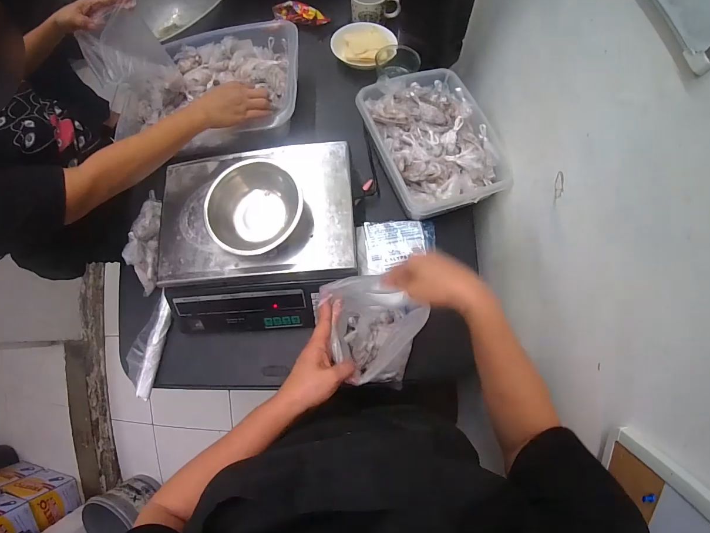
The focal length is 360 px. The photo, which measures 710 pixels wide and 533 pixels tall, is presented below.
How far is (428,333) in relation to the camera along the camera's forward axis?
83.2cm

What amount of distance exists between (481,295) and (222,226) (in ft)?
1.260

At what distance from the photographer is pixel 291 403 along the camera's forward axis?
0.393 meters

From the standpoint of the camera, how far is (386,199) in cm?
68.8

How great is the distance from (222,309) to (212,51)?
55.6 cm

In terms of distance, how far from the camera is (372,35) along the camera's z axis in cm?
71.4

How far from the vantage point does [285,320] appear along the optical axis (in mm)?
613

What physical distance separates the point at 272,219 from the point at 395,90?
326mm

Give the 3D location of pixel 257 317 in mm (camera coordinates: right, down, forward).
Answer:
(-170, 88, 612)

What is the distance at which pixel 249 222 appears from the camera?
0.562 meters

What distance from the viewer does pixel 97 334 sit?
1355mm

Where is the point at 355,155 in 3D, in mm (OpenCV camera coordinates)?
(2, -226, 707)

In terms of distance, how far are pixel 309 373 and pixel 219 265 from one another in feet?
0.831

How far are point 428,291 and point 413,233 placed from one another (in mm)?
267

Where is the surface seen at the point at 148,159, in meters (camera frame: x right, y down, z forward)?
(-0.284, -0.158, 0.429)

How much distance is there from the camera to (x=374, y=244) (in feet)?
2.159

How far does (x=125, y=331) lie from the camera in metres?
0.656
